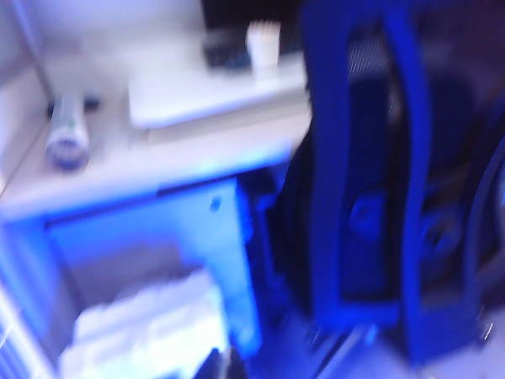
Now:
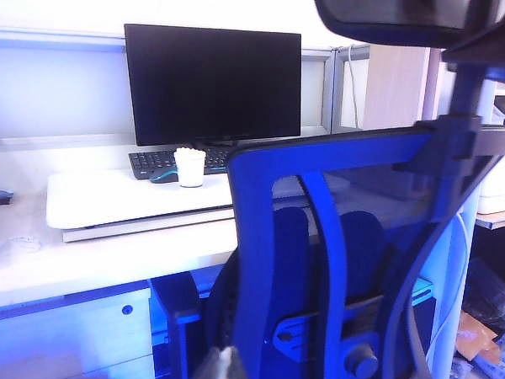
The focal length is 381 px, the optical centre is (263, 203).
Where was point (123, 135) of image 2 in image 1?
[193, 27]
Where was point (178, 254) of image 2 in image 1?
[260, 147]
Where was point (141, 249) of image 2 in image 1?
[223, 144]
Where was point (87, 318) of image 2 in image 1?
[179, 213]
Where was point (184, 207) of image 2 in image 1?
[262, 99]
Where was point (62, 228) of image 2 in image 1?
[147, 128]
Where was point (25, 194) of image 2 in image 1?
[110, 100]
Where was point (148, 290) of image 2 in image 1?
[233, 185]
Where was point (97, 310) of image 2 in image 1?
[188, 205]
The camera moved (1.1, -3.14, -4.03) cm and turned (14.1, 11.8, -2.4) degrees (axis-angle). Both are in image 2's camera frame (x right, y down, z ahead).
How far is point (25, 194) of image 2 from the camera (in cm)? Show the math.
Match in image 1: (110, 100)
Lens distortion: small
With the camera's turn undone = (110, 100) rotated by (-14.1, -11.8, 2.4) degrees = (20, 182)
Shift in y = 182 - 194 = -12 px
Pixels from centre = 182 - 203 = -21 px
Depth = (focal length * move down - pixels from centre * move ahead) / shift = (381 * (-3.14) - (-21) * (-4.03)) / (-12) = (-1196.34 - 84.63) / (-12) = -1280.97 / (-12) = 106.7 cm
